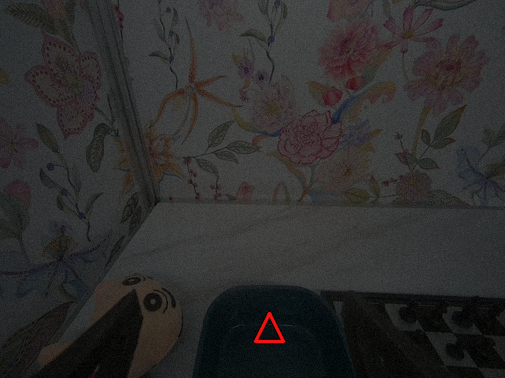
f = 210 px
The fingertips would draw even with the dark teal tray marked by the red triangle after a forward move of 13 cm.
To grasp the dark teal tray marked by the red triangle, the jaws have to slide right.
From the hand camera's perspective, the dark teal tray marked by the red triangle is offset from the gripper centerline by 22 cm down.
